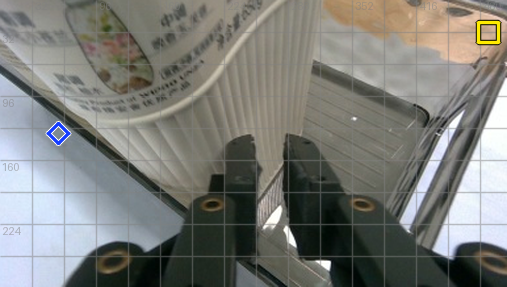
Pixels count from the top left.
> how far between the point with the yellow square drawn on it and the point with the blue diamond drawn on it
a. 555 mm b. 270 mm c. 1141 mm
b
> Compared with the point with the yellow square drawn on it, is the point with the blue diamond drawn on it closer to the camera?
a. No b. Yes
a
